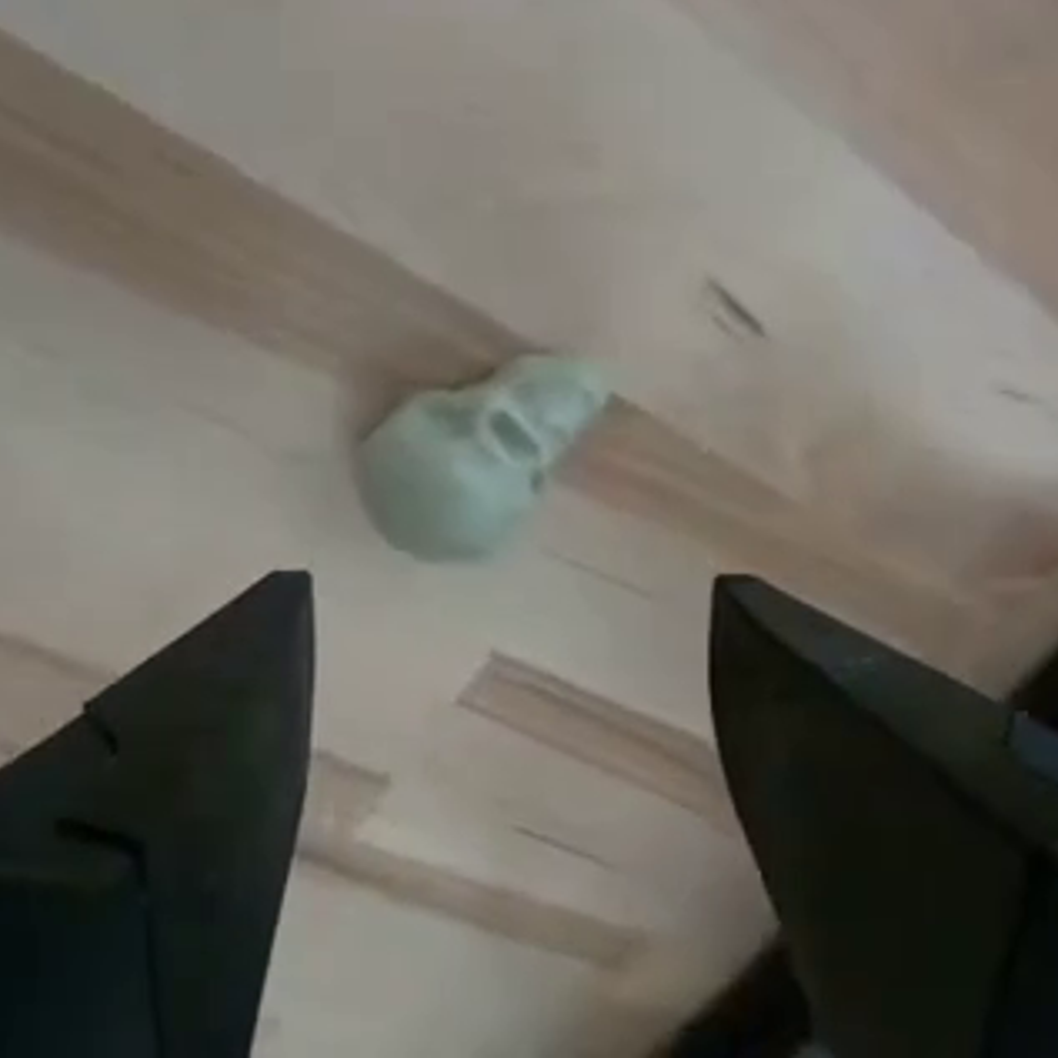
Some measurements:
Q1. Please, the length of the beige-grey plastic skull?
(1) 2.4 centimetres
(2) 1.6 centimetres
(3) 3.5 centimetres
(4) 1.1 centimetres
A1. (3) 3.5 centimetres

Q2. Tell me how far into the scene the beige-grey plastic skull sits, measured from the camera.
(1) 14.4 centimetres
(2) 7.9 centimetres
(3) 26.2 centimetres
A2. (1) 14.4 centimetres

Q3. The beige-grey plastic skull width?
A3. 2.0 centimetres

